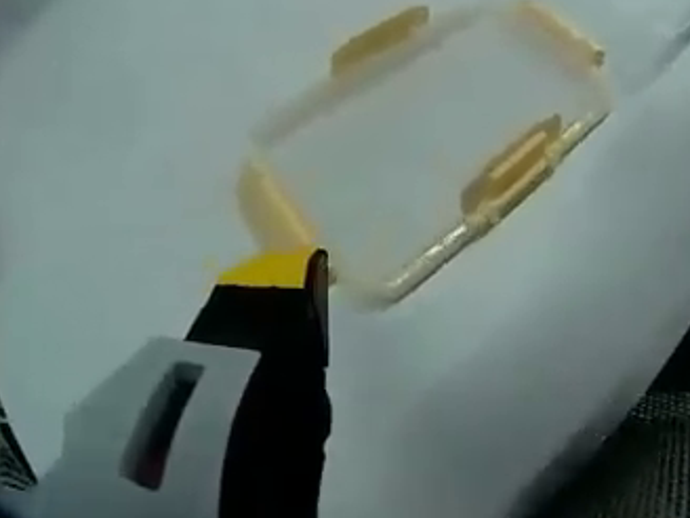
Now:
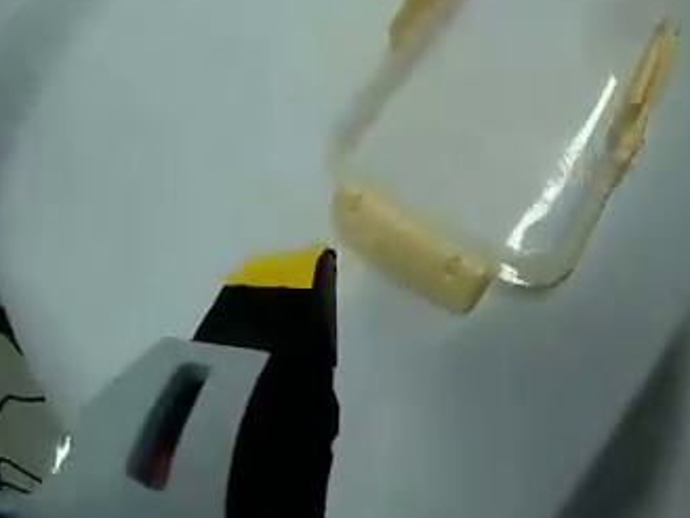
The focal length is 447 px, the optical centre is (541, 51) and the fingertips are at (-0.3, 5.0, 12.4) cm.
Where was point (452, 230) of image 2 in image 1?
[323, 232]
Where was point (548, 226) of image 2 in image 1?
[395, 255]
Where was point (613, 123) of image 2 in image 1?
[466, 189]
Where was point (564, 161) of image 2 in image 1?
[426, 208]
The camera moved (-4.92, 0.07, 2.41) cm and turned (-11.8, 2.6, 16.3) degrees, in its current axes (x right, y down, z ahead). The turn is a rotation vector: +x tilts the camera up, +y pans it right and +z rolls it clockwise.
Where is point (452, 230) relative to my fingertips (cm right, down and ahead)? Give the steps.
Same point in image 1: (323, 232)
Lens distortion: too large to triangulate
Depth ~ 15.5 cm
Right of the camera ~ -3.3 cm
Down from the camera ~ 6.7 cm
Offset = (right, down, depth) - fingertips = (-3.3, 6.7, 15.5) - (-0.3, 5.0, 12.4) = (-3.0, 1.7, 3.1) cm
Is that point where the fingertips would close? no
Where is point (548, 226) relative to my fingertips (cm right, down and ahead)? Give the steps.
Same point in image 1: (395, 255)
Lens distortion: too large to triangulate
Depth ~ 15.7 cm
Right of the camera ~ 0.3 cm
Down from the camera ~ 6.5 cm
Offset = (right, down, depth) - fingertips = (0.3, 6.5, 15.7) - (-0.3, 5.0, 12.4) = (0.6, 1.5, 3.3) cm
Is that point where the fingertips would close? no
